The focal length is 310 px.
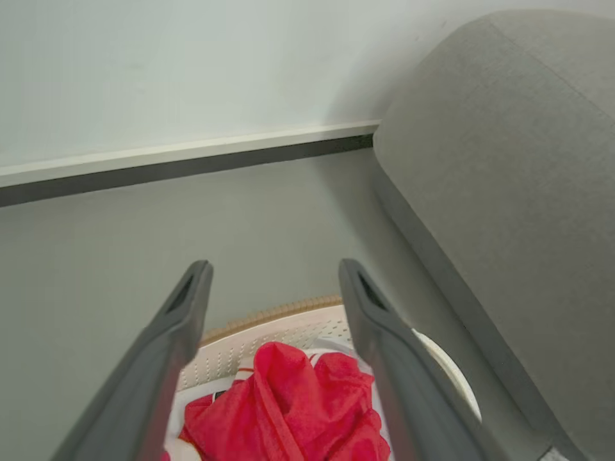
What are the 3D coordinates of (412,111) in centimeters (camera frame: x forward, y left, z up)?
(46.1, -14.5, 16.5)

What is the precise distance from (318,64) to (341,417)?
47.9 centimetres

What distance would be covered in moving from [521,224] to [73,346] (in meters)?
0.537

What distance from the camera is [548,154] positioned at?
33.8 cm

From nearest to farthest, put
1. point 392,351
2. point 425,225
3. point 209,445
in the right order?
point 392,351, point 209,445, point 425,225

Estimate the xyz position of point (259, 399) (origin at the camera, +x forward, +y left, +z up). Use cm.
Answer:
(26.9, 4.2, -15.2)

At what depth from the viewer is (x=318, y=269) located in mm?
509

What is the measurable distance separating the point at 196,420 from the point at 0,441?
8.72 inches

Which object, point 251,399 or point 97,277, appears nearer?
point 251,399

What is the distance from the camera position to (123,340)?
0.359 metres

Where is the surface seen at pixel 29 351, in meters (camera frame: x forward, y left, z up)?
(0.319, 0.330, -0.145)

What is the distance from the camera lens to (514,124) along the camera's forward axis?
358 mm

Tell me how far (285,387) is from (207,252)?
255 millimetres

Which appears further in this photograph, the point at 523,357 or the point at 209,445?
the point at 523,357

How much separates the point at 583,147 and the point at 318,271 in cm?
34.0

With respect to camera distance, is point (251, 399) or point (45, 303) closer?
point (251, 399)

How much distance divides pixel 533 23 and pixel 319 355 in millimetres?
448

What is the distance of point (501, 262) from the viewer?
0.389m

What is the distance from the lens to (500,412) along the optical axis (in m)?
0.457

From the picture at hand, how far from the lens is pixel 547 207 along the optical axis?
0.341 meters

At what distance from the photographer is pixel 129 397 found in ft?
0.183

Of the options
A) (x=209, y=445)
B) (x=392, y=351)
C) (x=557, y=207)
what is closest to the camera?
(x=392, y=351)

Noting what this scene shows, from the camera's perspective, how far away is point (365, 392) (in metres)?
0.288
